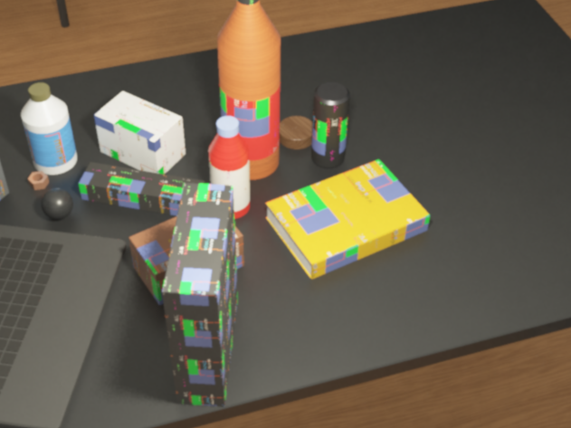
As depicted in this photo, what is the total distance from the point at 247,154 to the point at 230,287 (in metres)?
0.241

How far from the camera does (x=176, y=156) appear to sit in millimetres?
1421

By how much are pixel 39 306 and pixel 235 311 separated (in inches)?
10.37

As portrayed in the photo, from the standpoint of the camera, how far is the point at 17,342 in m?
1.172

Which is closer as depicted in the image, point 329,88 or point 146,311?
point 146,311

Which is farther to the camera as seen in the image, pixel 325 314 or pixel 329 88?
pixel 329 88

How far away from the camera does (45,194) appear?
1.318m

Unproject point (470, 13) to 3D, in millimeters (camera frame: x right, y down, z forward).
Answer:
(350, -381, 1728)

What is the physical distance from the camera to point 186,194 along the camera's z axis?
106.7 cm

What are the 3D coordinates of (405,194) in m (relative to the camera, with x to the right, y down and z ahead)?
(0.178, -0.029, 1.343)

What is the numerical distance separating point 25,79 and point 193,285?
201.7cm

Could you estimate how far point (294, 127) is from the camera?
1.461m

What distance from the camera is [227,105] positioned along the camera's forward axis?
1.316m

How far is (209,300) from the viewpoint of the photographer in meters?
0.973

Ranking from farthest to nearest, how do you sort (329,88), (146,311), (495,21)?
1. (495,21)
2. (329,88)
3. (146,311)

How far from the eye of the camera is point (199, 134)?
147.7cm

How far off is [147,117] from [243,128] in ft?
0.529
